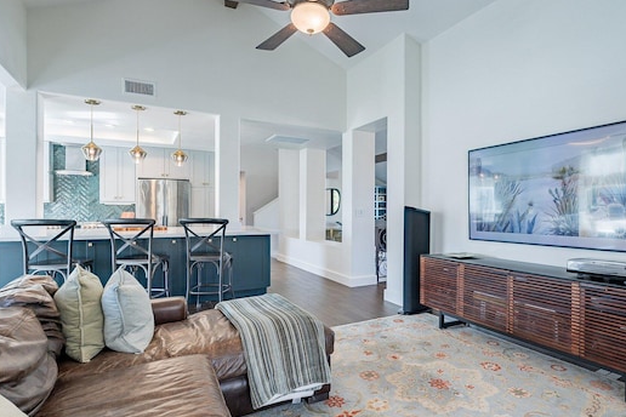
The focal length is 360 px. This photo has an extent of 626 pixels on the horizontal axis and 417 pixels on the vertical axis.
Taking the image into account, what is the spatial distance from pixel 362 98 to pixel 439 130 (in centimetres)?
146

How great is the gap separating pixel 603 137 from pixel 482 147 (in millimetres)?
1143

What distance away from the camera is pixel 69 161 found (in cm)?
718

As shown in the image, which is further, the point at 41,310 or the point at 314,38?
the point at 314,38

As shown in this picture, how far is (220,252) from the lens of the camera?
419cm

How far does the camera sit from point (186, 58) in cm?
474

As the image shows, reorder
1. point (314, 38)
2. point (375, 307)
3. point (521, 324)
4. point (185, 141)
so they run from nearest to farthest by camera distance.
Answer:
point (521, 324), point (375, 307), point (314, 38), point (185, 141)

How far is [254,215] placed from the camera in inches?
363

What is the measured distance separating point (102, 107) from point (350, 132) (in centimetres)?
334

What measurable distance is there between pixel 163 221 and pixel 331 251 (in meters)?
3.68

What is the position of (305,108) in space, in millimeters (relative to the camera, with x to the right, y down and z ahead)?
(-101, -1471, 5350)

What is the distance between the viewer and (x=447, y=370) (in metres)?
2.57

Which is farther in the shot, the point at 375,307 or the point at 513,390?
the point at 375,307

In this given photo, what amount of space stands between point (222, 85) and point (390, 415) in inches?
171

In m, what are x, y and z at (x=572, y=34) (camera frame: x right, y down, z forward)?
(2.15, -1.44, 2.85)

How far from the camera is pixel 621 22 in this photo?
8.30 ft

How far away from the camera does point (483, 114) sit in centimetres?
365

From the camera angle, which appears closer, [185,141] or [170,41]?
[170,41]

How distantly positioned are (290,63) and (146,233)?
3030 millimetres

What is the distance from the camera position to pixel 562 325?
2.43 meters

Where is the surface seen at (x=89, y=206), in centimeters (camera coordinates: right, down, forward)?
(-431, -3, 735)

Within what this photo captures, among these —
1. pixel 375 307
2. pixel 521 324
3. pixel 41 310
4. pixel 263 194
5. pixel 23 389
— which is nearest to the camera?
pixel 23 389

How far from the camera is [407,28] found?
4.26 m
